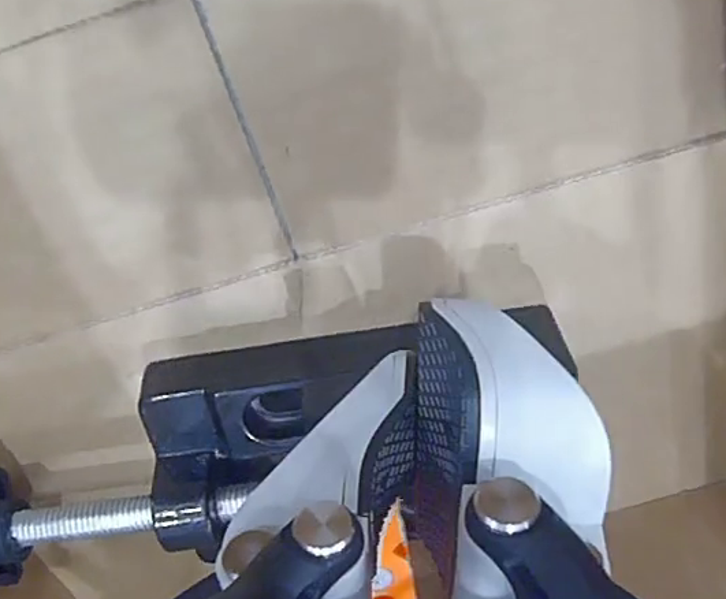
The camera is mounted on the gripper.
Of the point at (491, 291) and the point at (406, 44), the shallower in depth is the point at (406, 44).
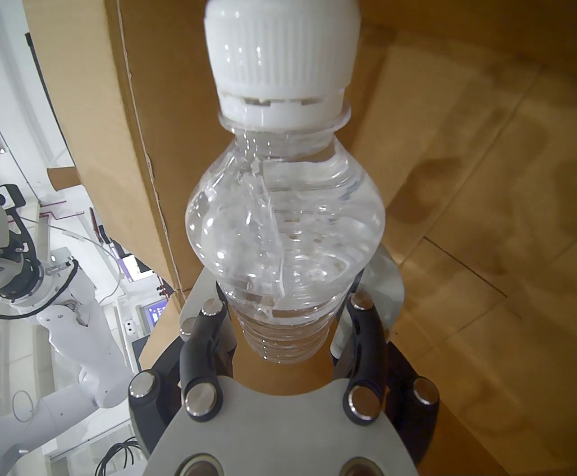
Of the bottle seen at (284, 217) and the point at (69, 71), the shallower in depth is the bottle seen at (284, 217).
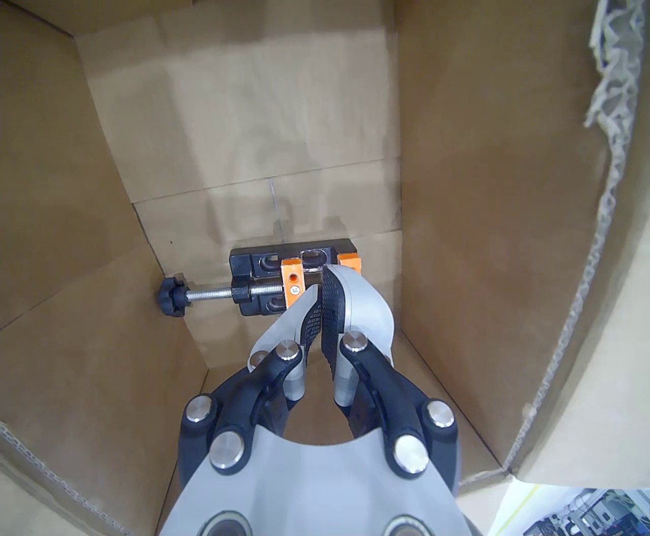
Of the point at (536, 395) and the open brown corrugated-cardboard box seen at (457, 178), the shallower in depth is the point at (536, 395).
